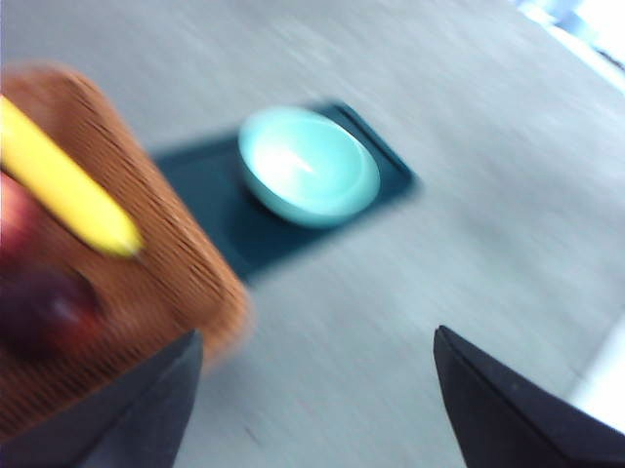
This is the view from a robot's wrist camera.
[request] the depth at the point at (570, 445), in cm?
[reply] Maybe 7.0 cm.
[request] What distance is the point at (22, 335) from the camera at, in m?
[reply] 0.256 m.
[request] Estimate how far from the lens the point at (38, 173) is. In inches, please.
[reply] That's 12.6 in.
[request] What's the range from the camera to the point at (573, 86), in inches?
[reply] It's roughly 31.2 in from the lens.
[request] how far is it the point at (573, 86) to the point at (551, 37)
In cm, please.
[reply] Straight line: 16.1 cm.
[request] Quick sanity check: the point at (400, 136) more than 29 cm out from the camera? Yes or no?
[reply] Yes
